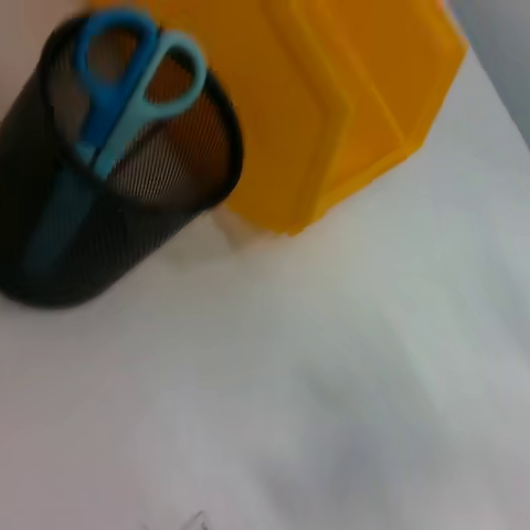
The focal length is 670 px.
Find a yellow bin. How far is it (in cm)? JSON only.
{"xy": [337, 85], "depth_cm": 30.5}
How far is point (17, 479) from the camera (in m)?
0.271
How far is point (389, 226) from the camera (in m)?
0.496
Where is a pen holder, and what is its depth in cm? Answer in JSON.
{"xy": [70, 231], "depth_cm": 25.4}
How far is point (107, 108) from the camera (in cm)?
26.2
